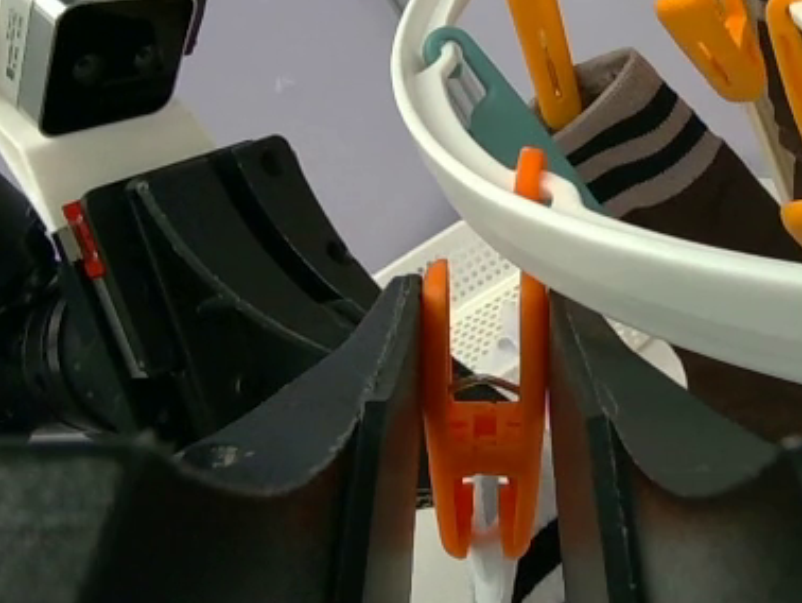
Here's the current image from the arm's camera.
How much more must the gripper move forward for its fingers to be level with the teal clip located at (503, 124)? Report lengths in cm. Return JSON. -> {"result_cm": 3.9}
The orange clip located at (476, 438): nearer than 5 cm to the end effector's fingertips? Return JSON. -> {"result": true}
